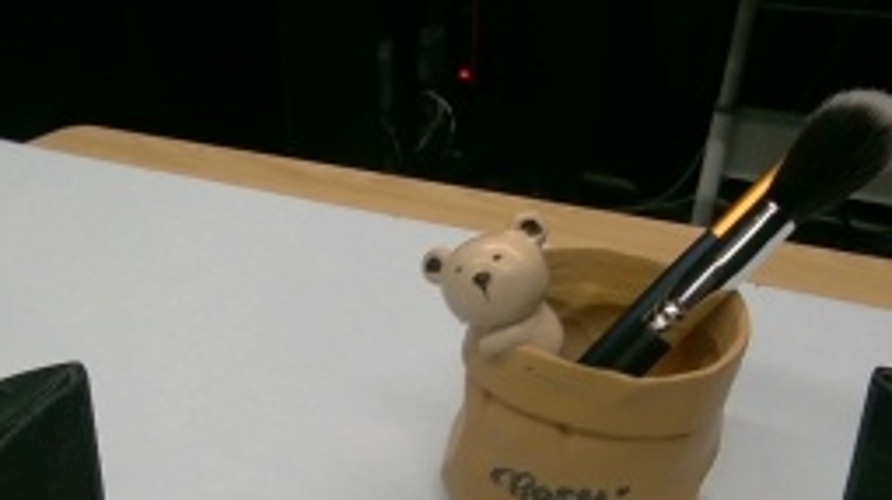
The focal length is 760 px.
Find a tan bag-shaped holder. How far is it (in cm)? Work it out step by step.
Position in the image: (578, 456)
Edge pixels: (468, 373), (717, 442)
Size in the image = sqrt((717 - 468)^2 + (442 - 373)^2) = 258 px
Real size: about 7.1 cm
Distance from the camera = focal length * real size / size in the image = 760 * 7.1 / 258 = 20.9 cm
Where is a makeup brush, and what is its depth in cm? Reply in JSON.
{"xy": [848, 145], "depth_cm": 19.1}
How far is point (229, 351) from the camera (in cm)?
34.5
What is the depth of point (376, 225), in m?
0.449
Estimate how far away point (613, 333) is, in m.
0.220
